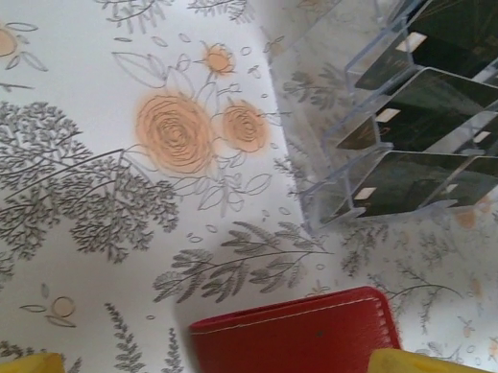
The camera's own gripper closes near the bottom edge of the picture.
L/R of the red card holder seen at (282, 364) w.r.t. gripper	right
TCP advance needed to reach the red card holder seen at (282, 364)	0.029 m
